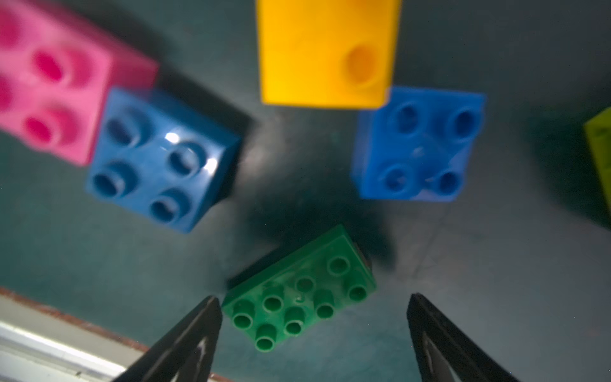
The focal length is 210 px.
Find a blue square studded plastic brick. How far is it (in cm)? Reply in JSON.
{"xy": [164, 153], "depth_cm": 6.3}
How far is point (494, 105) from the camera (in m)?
0.082
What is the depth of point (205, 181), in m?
0.067
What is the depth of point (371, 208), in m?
0.094
